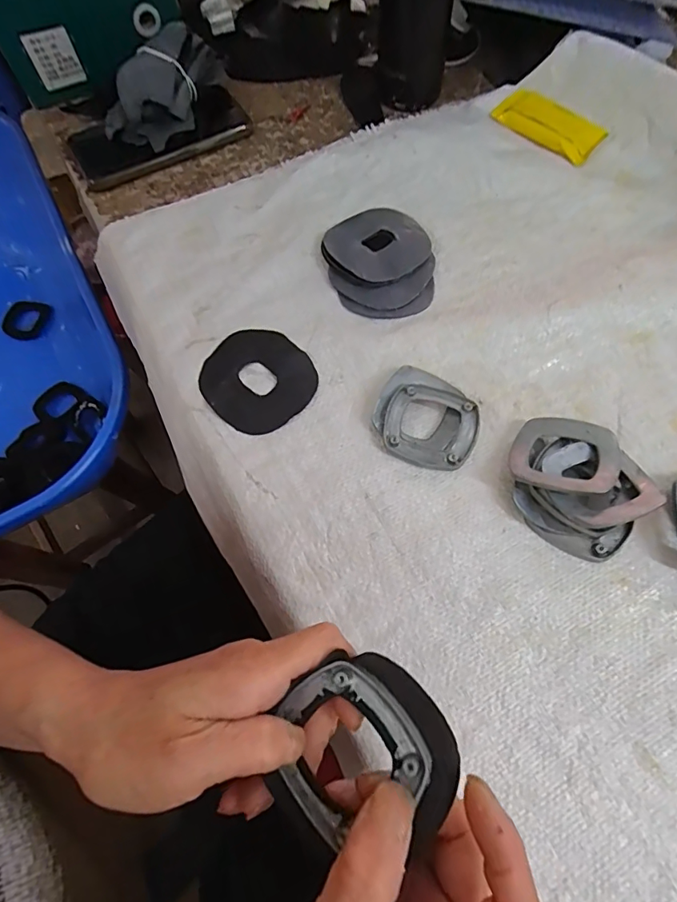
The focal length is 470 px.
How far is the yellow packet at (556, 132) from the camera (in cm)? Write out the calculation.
Endpoints: (504, 99), (594, 149)
Real span ≈ 9.6 cm
Span in the image = √((594 − 504)² + (149 − 99)²) = 103 px
Depth = focal length × real span ÷ span in the image = 470 × 9.6 ÷ 103 = 43.8 cm
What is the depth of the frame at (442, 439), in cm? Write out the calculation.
Endpoints: (378, 399), (475, 445)
Real span ≈ 7.4 cm
Span in the image = √((475 − 378)² + (445 − 399)²) = 107 px
Depth = focal length × real span ÷ span in the image = 470 × 7.4 ÷ 107 = 32.5 cm
